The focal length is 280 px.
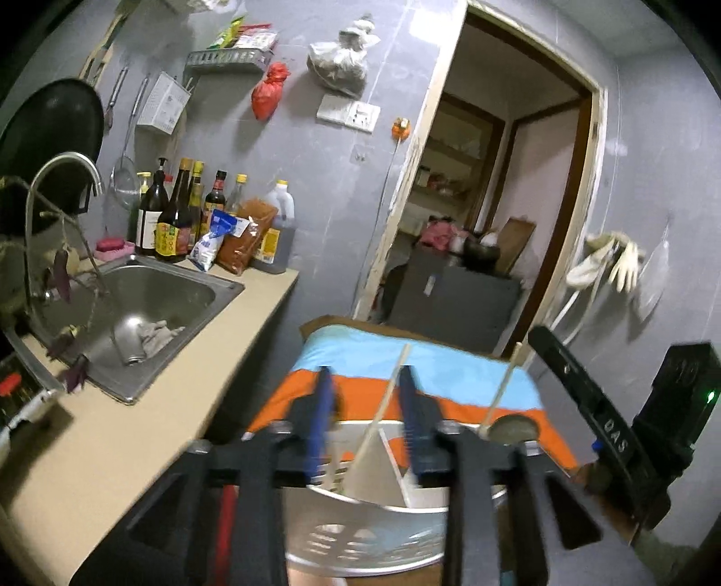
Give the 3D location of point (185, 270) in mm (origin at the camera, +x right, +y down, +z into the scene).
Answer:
(-431, -83, 572)

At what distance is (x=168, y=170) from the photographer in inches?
21.66

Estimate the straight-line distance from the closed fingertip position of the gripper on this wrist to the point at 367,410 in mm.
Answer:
241

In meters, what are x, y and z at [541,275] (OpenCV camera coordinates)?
(0.761, -0.124, 0.994)

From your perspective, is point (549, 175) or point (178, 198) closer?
point (178, 198)

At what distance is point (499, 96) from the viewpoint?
156.5 centimetres

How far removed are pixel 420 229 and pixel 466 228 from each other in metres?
0.367

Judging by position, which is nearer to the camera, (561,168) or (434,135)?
(561,168)

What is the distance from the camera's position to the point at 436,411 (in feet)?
0.291

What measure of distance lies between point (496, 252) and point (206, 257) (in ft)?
4.486

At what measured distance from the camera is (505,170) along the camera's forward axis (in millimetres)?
1704

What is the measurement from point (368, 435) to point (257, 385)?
917mm

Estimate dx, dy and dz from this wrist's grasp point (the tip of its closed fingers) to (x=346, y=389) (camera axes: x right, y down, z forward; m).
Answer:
(-0.021, 0.083, 0.241)

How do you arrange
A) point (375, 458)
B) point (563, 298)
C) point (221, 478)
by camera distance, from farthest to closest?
point (563, 298)
point (375, 458)
point (221, 478)

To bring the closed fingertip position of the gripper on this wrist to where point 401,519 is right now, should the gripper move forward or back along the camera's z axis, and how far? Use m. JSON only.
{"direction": "back", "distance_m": 0.020}

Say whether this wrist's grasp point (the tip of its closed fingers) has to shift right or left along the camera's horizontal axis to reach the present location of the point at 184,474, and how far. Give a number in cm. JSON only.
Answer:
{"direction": "left", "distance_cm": 4.9}

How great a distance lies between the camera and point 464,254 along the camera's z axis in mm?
1454

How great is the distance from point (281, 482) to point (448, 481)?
0.048m

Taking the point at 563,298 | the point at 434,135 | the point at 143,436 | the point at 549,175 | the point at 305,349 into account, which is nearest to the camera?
the point at 143,436

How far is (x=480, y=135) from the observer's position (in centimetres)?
182.3

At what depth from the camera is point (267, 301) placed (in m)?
0.568

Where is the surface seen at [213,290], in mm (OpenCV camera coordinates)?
(-317, -30, 532)

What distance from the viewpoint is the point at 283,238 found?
2.327 feet

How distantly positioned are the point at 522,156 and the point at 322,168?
1597 mm

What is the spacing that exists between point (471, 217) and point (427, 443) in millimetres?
2196

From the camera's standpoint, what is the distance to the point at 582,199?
2.585 feet

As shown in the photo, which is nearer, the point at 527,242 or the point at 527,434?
the point at 527,434
